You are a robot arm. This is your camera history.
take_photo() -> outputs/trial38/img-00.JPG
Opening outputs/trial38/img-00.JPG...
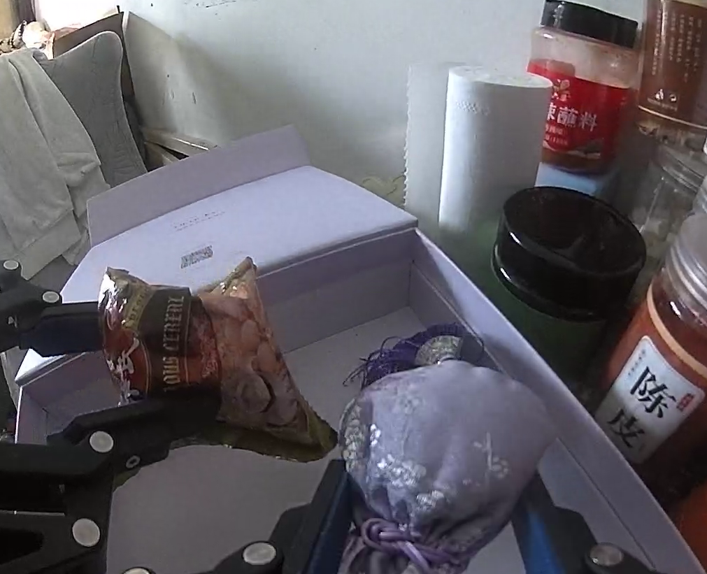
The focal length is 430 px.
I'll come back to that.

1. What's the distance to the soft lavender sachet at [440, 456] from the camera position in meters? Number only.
0.093
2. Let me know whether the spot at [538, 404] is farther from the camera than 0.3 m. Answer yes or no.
No.
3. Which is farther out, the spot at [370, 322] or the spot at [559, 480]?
spot at [370, 322]
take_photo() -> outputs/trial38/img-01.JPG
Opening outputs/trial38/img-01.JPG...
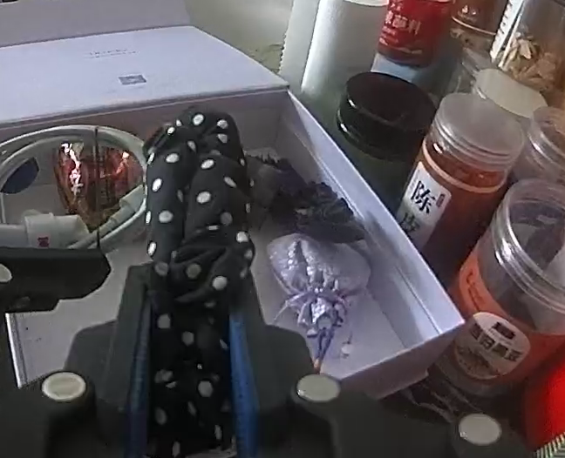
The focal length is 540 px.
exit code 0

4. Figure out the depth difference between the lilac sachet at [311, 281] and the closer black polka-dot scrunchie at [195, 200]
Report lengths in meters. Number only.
0.201
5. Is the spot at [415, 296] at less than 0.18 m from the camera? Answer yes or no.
No.
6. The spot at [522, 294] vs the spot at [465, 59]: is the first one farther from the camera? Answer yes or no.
No.
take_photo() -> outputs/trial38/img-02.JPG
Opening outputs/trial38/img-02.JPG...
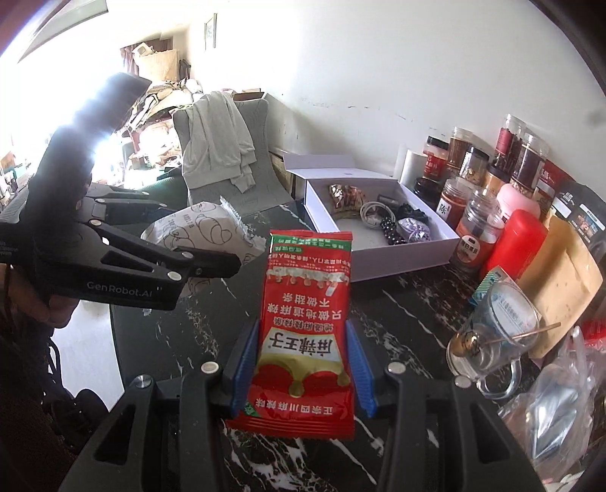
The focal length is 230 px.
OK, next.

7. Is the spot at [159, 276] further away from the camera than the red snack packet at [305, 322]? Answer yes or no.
No.
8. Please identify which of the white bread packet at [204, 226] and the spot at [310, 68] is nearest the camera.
white bread packet at [204, 226]
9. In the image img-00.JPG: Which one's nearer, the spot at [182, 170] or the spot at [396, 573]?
spot at [396, 573]
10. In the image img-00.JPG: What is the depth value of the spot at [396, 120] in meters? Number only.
0.449
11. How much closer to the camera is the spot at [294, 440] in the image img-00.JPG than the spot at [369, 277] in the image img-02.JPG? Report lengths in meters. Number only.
0.179
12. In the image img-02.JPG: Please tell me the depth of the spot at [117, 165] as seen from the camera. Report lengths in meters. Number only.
1.999
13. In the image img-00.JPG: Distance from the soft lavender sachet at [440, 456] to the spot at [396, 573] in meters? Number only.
0.030
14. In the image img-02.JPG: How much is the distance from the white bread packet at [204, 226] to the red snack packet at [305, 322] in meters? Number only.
0.086
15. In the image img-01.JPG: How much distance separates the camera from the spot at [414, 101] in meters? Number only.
0.401
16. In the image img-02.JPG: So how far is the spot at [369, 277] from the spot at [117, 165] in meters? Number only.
3.116
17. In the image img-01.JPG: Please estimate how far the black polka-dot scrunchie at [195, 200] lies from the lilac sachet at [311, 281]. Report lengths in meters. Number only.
0.208
